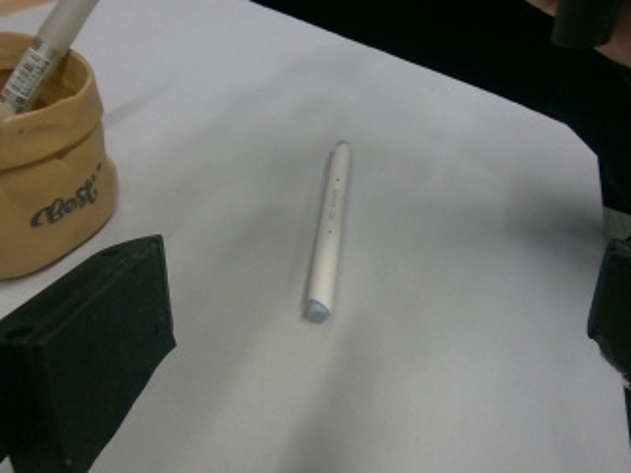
Point (56, 127) is at a depth of 17.1 centimeters.
The camera sees point (626, 60) at a depth of 19.0 centimeters.
From the lens, point (229, 129) is about 30.9 centimeters away.
The distance between the lens and point (154, 188) is 25.5 centimeters.
Between point (247, 150) and point (578, 391), the greater distance from the camera belongs to point (247, 150).
